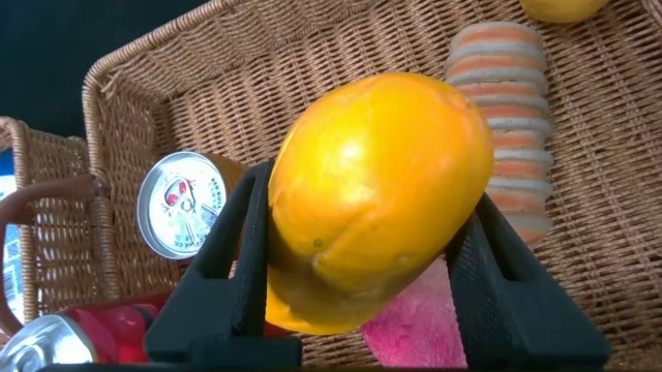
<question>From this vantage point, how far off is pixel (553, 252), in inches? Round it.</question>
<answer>Close to 8 in.</answer>
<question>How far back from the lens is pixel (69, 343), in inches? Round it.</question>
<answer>Close to 5 in.</answer>
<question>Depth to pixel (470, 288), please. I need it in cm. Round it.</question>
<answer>It's 10 cm away.</answer>
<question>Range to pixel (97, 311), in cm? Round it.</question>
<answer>Pixel (97, 311) sits about 14 cm away.</answer>
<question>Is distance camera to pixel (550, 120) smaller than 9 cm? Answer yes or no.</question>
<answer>No.</answer>
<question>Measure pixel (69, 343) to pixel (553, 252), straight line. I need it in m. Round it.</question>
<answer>Around 0.26 m.</answer>
